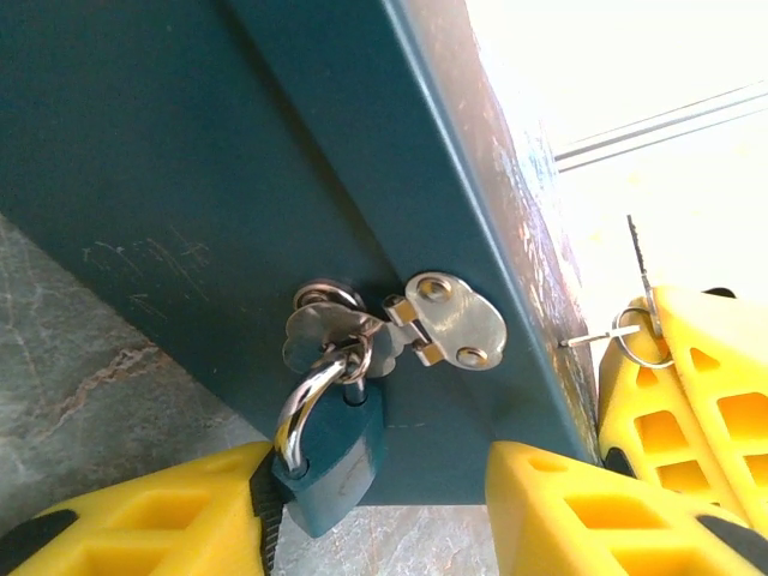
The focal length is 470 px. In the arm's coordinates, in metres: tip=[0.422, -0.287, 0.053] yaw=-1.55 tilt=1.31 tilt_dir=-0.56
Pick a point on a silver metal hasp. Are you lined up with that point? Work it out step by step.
Silver metal hasp: at (450, 318)
Spot straight below the gripper: (384, 463)
Offset right in the picture: about -0.027 m, ignoring height (the point only appears right of the landing spot because of the viewpoint)
Offset up in the picture: about 0.017 m
Picture right, in the arm's axes = (cos(yaw), sin(yaw)) = (cos(-1.55), sin(-1.55)) = (0.021, -1.000)
Picture up, in the arm's axes = (-sin(yaw), cos(yaw)) = (1.000, 0.021)
Move = offset right * picture right + offset up * picture up = -0.027 * (0.021, -1.000) + 0.017 * (1.000, 0.021) = (0.016, 0.027) m
Goal = tip + move = (0.422, -0.287) + (0.016, 0.027) = (0.438, -0.260) m
Length of the move = sqrt(0.016^2 + 0.027^2) = 0.031 m
Lined up (within 0.02 m)? 0.031 >= 0.02, so no
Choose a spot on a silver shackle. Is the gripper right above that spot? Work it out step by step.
Silver shackle: at (295, 420)
Spot straight below the gripper: (384, 463)
Offset right in the picture: about -0.029 m
Offset up in the picture: about 0.004 m
Picture right, in the arm's axes = (cos(yaw), sin(yaw)) = (cos(-1.55), sin(-1.55)) = (0.021, -1.000)
Picture up, in the arm's axes = (-sin(yaw), cos(yaw)) = (1.000, 0.021)
Move = offset right * picture right + offset up * picture up = -0.029 * (0.021, -1.000) + 0.004 * (1.000, 0.021) = (0.003, 0.029) m
Goal = tip + move = (0.422, -0.287) + (0.003, 0.029) = (0.425, -0.258) m
Length of the move = sqrt(0.003^2 + 0.029^2) = 0.029 m
Lined up (within 0.02 m)? 0.029 >= 0.02, so no
